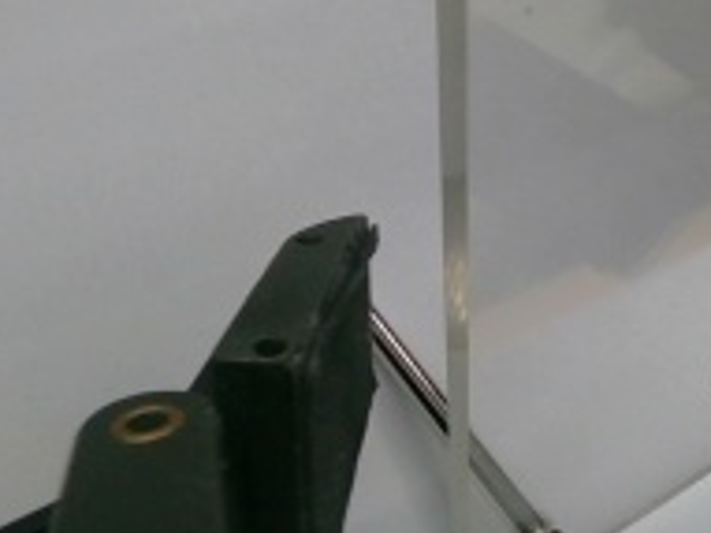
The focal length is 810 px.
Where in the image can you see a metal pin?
(496, 482)

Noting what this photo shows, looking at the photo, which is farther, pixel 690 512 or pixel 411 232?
pixel 411 232

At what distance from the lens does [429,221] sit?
0.619ft

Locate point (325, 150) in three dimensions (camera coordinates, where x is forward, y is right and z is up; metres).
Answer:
(0.200, -0.007, 0.028)

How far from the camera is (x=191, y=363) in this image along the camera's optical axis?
0.543 ft

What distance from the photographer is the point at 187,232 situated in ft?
0.606

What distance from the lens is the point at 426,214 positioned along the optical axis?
190mm

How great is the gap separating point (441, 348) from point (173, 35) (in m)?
0.117

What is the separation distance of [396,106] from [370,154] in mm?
19

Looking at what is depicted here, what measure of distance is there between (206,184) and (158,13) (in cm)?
6.6

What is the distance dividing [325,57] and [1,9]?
3.44 inches

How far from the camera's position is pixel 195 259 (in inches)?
7.12

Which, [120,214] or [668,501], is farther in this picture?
[120,214]

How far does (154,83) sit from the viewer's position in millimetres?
213

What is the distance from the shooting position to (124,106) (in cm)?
20.7

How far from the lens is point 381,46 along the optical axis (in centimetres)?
22.4

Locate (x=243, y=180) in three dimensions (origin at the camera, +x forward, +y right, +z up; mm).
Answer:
(194, -25, 20)
